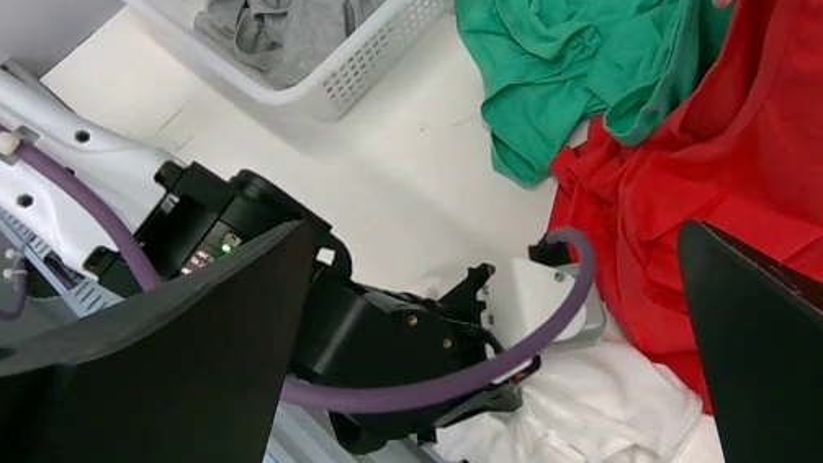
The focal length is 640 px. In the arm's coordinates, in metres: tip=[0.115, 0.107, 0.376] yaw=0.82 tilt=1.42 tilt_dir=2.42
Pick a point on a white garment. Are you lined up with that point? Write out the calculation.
White garment: pixel (581, 455)
Spot straight below the gripper: (583, 442)
Offset right in the picture ~ -0.002 m
Offset up in the picture ~ -0.009 m
Picture right, in the arm's axes = (cos(yaw), sin(yaw)) = (cos(0.82), sin(0.82)) = (0.682, 0.731)
Picture up, in the arm's axes = (-sin(yaw), cos(yaw)) = (-0.731, 0.682)
Move = offset right * picture right + offset up * picture up = -0.002 * (0.682, 0.731) + (-0.009) * (-0.731, 0.682) = (0.005, -0.008) m
New position = tip + move = (0.115, 0.107) + (0.005, -0.008) = (0.120, 0.099) m
Length of the move = sqrt(0.005**2 + (-0.008)**2) = 0.009 m
Lined up (within 0.02 m)? 0.009 < 0.02, so yes
